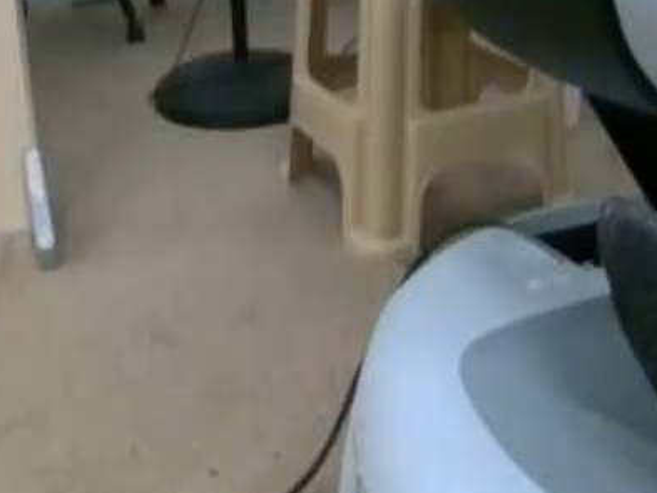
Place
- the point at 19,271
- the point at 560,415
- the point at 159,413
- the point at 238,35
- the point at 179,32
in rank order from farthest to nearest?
the point at 179,32 → the point at 238,35 → the point at 19,271 → the point at 159,413 → the point at 560,415

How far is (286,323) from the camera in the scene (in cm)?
103.8

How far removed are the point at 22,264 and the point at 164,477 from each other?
1.589 feet

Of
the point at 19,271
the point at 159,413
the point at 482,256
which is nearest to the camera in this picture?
the point at 482,256

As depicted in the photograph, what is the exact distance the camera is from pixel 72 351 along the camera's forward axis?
38.74 inches

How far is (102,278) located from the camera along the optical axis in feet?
3.728

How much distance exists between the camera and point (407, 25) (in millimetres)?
1131

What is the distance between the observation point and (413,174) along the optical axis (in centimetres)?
117.0

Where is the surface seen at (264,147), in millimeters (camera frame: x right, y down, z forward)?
(-124, -141, 1552)

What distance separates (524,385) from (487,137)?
745 mm

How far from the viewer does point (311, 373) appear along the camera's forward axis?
94.9 cm

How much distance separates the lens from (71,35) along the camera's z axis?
2.332 meters

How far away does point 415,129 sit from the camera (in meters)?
1.157

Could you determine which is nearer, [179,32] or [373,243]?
[373,243]

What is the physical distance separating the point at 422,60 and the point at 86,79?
105.0cm

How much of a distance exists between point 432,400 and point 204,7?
2174mm

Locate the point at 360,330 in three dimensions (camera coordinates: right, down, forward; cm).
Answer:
(3.6, 7.8, 103.4)

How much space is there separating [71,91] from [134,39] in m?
0.410

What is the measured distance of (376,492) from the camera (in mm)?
501

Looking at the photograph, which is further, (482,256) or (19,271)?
(19,271)

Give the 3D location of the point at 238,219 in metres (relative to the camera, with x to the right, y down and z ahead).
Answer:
(-0.146, -0.032, 1.290)

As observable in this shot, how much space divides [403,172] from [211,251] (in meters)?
0.291
